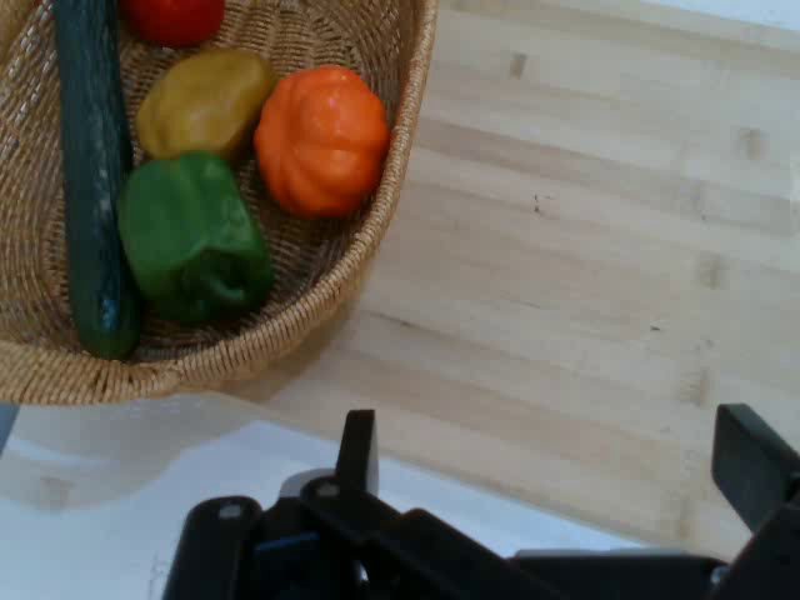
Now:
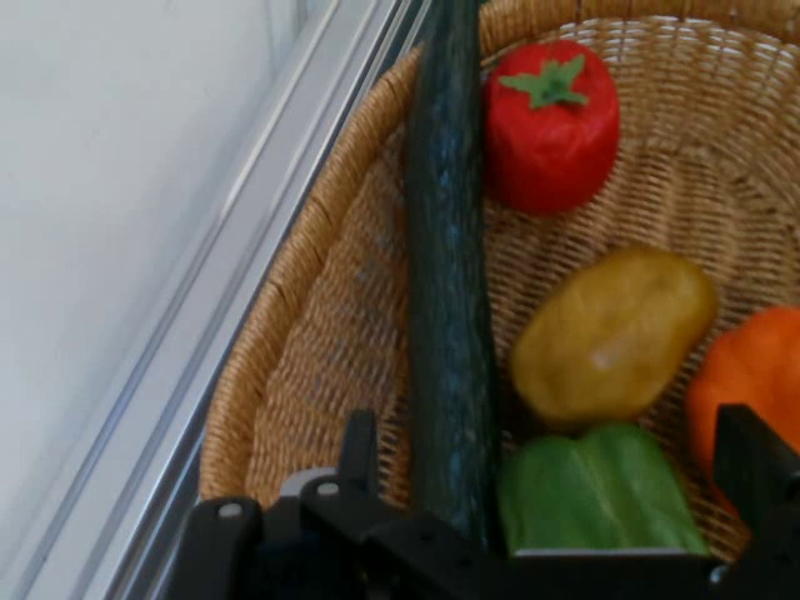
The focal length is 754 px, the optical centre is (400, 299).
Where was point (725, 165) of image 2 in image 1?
[310, 11]
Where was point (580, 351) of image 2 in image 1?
[175, 110]
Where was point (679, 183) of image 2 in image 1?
[278, 25]
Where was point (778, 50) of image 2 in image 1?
out of view
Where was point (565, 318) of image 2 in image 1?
[166, 90]
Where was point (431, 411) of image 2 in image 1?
[75, 164]
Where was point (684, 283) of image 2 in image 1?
[248, 66]
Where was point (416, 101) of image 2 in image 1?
out of view
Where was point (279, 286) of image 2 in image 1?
out of view
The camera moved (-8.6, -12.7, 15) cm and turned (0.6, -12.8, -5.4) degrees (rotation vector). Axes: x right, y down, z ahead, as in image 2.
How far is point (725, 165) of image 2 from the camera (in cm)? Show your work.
Same point in image 1: (310, 11)
Lens distortion: small
Corrected for the turn = (310, 11) rotated by (-0.6, 12.8, 5.4) degrees = (506, 20)
Shift in x = 506 − 725 = -219 px
Pixels from centre = 506 − 400 = 106 px
Depth = (focal length × move right − pixels from centre × move ahead) / shift = (754 × (-8.6) − 106 × 15) / (-219) = (-6484.4 − 1590) / (-219) = -8074.4 / (-219) = 36.9 cm
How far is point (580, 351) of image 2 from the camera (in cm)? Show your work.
Same point in image 1: (175, 110)
Lens distortion: small
Corrected for the turn = (175, 110) rotated by (-0.6, 12.8, 5.4) degrees = (367, 113)
Shift in y = 113 − 351 = -238 px
Pixels from centre = 113 − 299 = -186 px
Depth = (focal length × move down − pixels from centre × move ahead) / shift = (754 × (-12.7) − (-186) × 15) / (-238) = (-9575.8 − (-2790)) / (-238) = -6785.8 / (-238) = 28.5 cm
